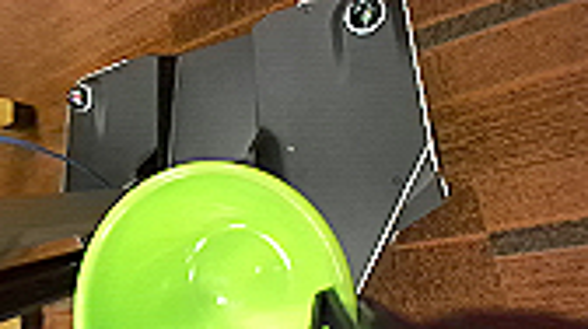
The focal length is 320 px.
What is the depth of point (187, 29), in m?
0.873
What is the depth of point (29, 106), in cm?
110.9
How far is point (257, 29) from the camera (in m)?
0.501
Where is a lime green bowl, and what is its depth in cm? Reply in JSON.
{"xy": [215, 257], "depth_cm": 16.9}
